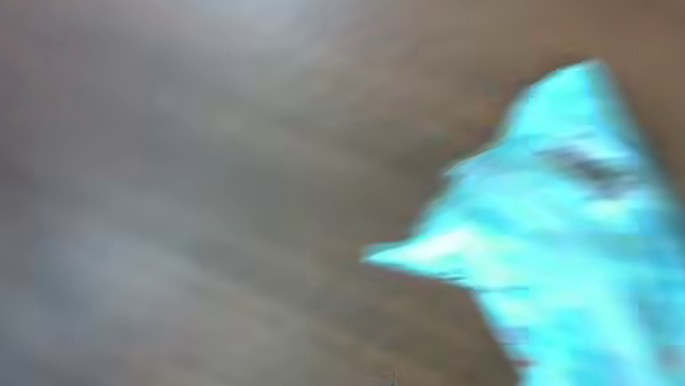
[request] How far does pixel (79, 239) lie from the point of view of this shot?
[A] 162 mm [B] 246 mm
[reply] [B] 246 mm
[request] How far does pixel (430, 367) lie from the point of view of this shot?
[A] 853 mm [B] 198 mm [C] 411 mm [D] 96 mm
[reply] [B] 198 mm
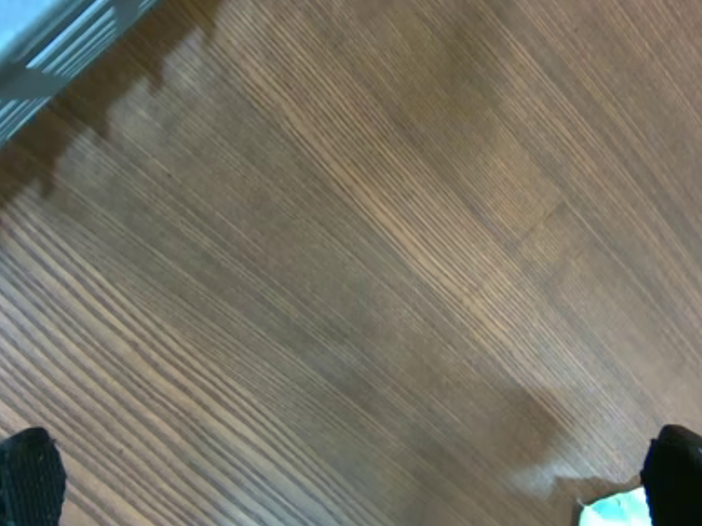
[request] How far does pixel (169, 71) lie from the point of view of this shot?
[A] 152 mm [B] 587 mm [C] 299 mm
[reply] [C] 299 mm
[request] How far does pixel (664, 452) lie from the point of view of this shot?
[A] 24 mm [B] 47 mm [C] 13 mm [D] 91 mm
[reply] [D] 91 mm
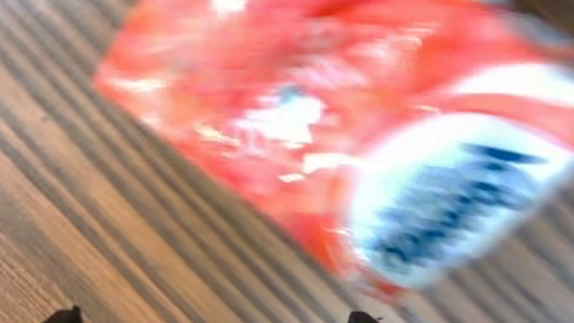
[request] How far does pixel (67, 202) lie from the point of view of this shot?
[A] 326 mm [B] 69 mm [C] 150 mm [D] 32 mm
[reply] [C] 150 mm
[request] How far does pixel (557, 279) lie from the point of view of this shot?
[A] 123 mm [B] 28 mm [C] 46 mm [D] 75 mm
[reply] [A] 123 mm
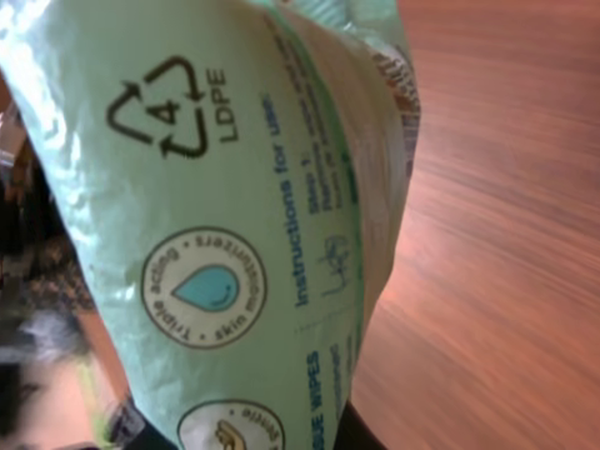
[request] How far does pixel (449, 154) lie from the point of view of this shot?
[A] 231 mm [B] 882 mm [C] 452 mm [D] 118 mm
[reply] [C] 452 mm
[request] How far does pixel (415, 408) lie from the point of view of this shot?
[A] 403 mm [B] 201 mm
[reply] [A] 403 mm
